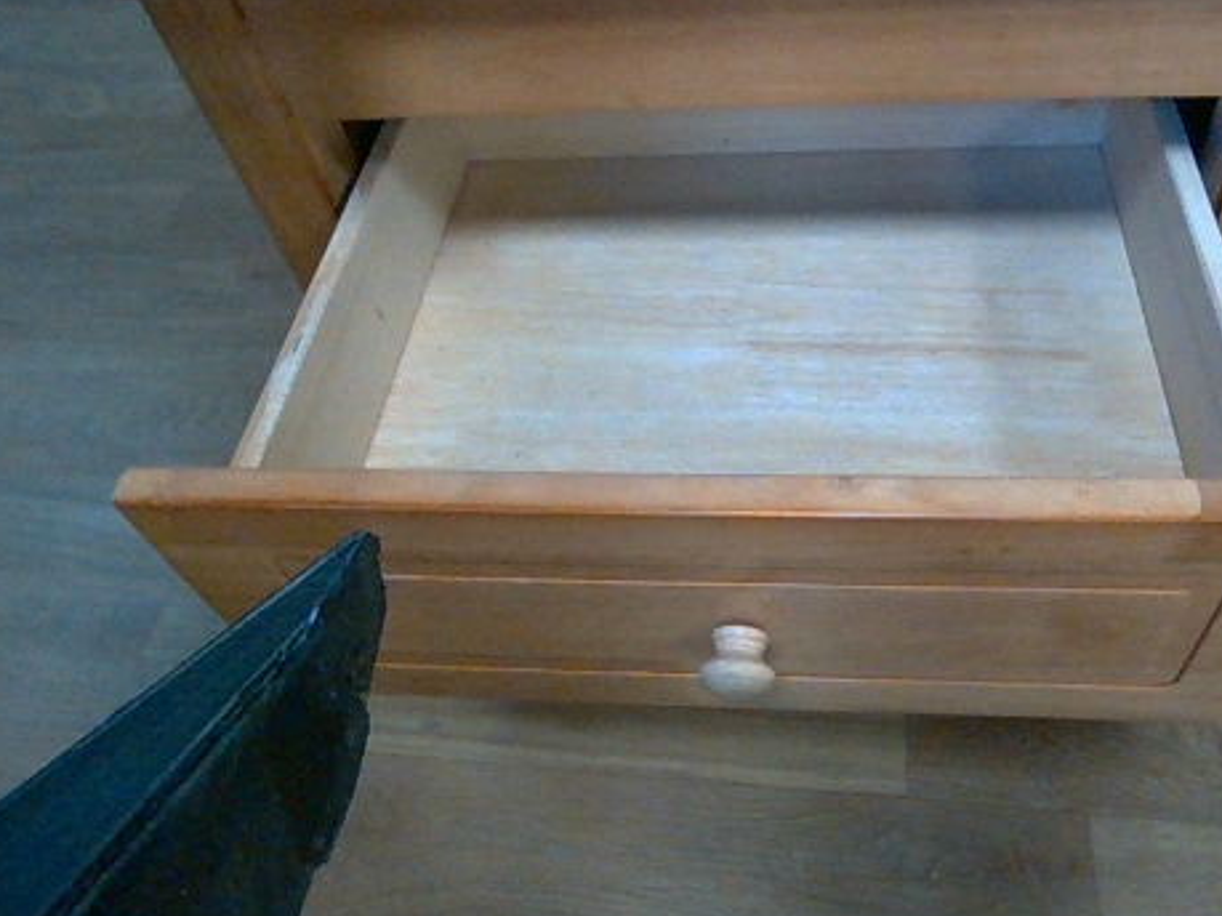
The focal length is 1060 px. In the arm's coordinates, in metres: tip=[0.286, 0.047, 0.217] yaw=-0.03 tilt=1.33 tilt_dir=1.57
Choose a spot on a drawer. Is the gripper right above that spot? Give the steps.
Drawer: pixel (898, 390)
Spot straight below the gripper: below the image
Gap right in the image ≈ 0.039 m
Gap up in the image ≈ 0.240 m
Image right, in the arm's axes = (cos(yaw), sin(yaw)) = (cos(-0.03), sin(-0.03)) = (1.000, -0.030)
Image up, in the arm's axes = (-sin(yaw), cos(yaw)) = (0.030, 1.000)
Move = gap right × image right + gap up × image up = 0.039 × (1.000, -0.030) + 0.240 × (0.030, 1.000) = (0.046, 0.239) m
Target = tip + move = (0.286, 0.047) + (0.046, 0.239) = (0.332, 0.286) m
Length of the move = √(0.046² + 0.239²) = 0.243 m
Lined up (within 0.02 m)? 0.243 ≥ 0.02, so no
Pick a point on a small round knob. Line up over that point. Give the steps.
Small round knob: pixel (738, 675)
Spot straight below the gripper: below the image
Gap right in the image ≈ -0.027 m
Gap up in the image ≈ 0.108 m
Image right, in the arm's axes = (cos(yaw), sin(yaw)) = (cos(-0.03), sin(-0.03)) = (1.000, -0.030)
Image up, in the arm's axes = (-sin(yaw), cos(yaw)) = (0.030, 1.000)
Move = gap right × image right + gap up × image up = -0.027 × (1.000, -0.030) + 0.108 × (0.030, 1.000) = (-0.024, 0.109) m
Target = tip + move = (0.286, 0.047) + (-0.024, 0.109) = (0.262, 0.156) m
Length of the move = √((-0.024)² + 0.109²) = 0.112 m
Lined up already (within 0.02 m)? 0.112 ≥ 0.02, so no
